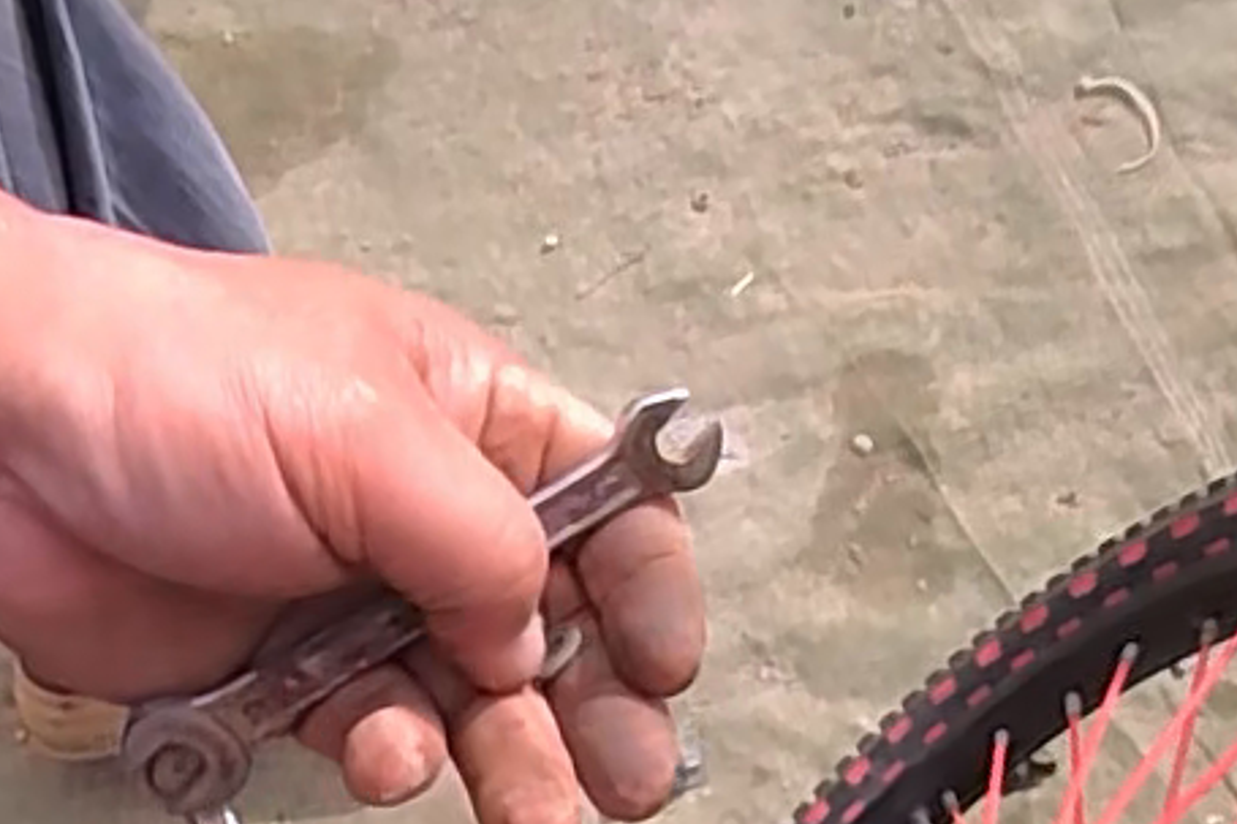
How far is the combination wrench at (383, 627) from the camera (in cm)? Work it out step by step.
Opposite edges: (143, 784), (719, 428)
Actual span across the view ≈ 12.1 cm
Span in pixels = sqrt((719 - 143)^2 + (784 - 428)^2) = 677 px
Focal length ≈ 1530 px
Distance = focal length * actual span / span in pixels = 1530 * 12.1 / 677 = 27.3 cm
